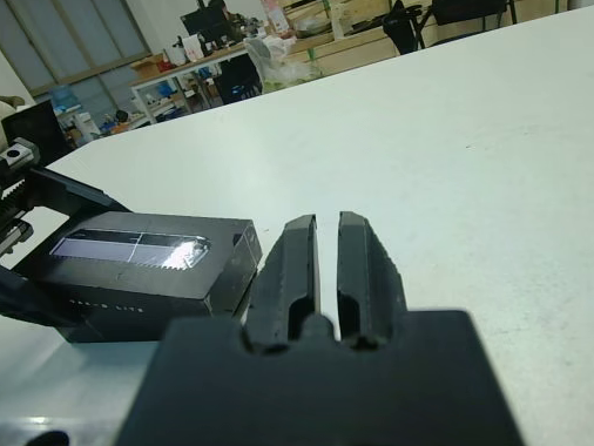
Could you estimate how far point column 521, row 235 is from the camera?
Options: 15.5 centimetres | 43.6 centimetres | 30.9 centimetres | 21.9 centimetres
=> 15.5 centimetres
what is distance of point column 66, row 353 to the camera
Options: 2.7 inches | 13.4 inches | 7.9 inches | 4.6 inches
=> 7.9 inches
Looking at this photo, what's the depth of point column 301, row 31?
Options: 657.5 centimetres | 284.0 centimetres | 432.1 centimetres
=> 284.0 centimetres
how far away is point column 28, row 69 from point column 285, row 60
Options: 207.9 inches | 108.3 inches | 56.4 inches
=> 108.3 inches
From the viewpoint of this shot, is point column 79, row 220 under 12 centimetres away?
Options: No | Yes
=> No
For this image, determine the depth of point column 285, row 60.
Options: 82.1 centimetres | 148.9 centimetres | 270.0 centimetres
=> 270.0 centimetres
